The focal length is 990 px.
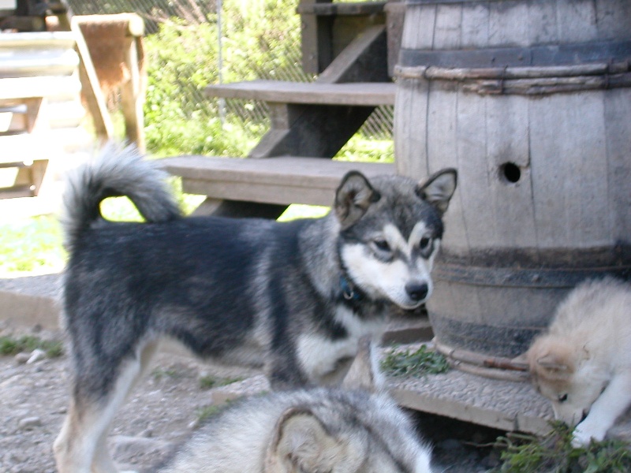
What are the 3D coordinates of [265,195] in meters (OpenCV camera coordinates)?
(-0.32, -0.26, 6.20)

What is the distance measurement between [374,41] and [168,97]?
7.76 m

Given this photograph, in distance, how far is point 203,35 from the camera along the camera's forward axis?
49.1 feet

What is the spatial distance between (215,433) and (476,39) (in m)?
2.46

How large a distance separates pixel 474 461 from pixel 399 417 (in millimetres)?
2319

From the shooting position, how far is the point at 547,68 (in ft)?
13.3

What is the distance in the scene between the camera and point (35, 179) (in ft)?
32.8

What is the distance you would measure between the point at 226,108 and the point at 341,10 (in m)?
7.06

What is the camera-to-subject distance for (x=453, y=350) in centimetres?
462

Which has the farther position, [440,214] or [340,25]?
[340,25]

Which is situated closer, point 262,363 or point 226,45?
point 262,363

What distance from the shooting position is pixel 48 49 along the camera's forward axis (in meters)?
10.1

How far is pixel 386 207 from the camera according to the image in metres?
4.13

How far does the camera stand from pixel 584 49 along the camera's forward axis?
407 centimetres

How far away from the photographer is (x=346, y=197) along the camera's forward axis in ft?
13.6

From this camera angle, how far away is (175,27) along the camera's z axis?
15.1m

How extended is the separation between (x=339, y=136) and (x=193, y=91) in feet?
26.4

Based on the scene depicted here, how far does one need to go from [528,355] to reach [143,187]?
1881 millimetres

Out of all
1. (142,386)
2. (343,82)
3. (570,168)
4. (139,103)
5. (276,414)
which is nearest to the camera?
(276,414)

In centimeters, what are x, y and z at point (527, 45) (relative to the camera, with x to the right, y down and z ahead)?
(88, -80, 410)

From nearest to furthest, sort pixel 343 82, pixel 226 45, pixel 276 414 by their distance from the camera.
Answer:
pixel 276 414 → pixel 343 82 → pixel 226 45

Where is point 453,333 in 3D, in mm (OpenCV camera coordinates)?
(645, 453, 4617)

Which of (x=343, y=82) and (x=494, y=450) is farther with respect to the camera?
(x=343, y=82)
